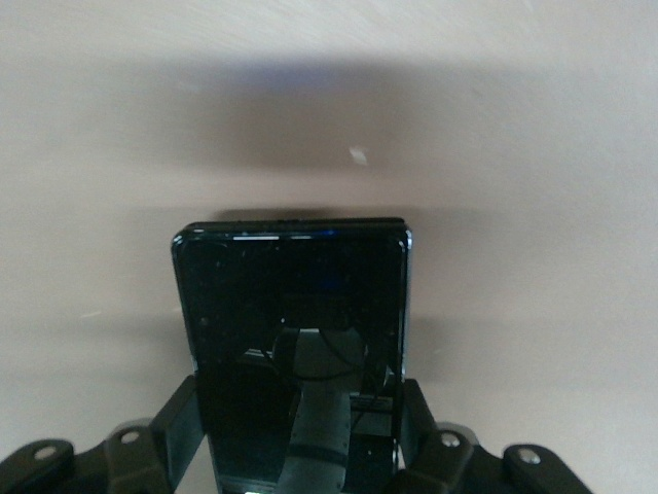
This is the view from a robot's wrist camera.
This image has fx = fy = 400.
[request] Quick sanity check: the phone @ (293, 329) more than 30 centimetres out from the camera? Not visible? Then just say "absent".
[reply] no
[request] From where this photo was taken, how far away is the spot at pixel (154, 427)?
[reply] approximately 11.6 centimetres
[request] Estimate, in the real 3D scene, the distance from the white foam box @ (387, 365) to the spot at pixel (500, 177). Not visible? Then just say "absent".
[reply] absent
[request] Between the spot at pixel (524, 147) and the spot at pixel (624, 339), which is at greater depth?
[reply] the spot at pixel (624, 339)
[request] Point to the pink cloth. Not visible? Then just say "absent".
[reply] absent
